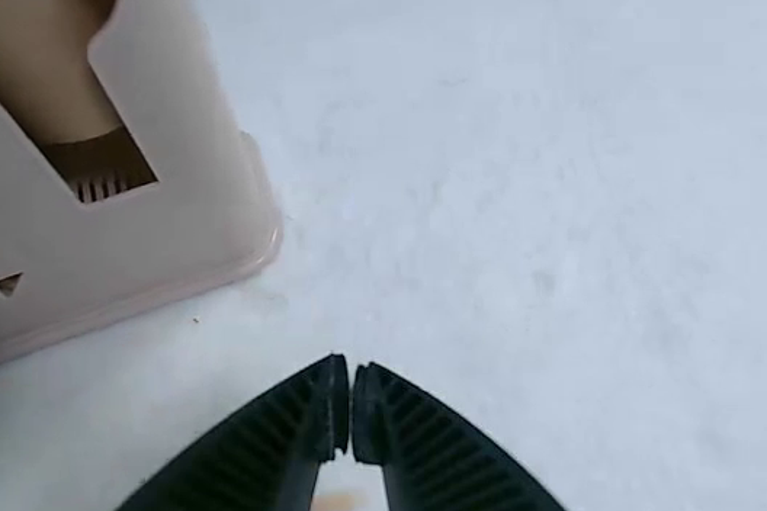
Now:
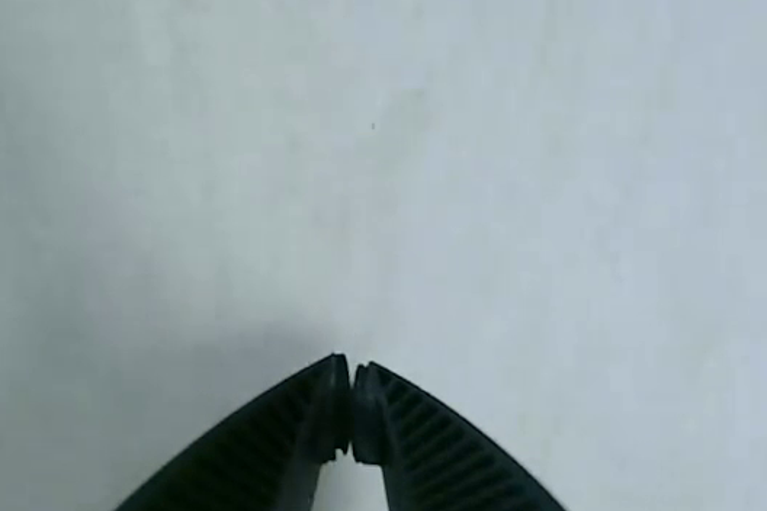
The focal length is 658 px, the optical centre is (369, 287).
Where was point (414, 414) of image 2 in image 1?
on the gripper
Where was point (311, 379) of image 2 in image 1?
on the gripper
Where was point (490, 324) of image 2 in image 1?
out of view
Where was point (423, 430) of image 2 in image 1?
on the gripper
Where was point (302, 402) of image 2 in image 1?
on the gripper
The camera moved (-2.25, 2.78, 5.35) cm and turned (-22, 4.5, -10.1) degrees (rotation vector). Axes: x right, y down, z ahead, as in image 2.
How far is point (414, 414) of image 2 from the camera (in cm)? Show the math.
In image 1: it moves with the camera, so can't triangulate
Depth by eye ≈ 11.8 cm
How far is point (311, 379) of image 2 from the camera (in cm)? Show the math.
In image 1: it moves with the camera, so can't triangulate
Depth by eye ≈ 12.9 cm
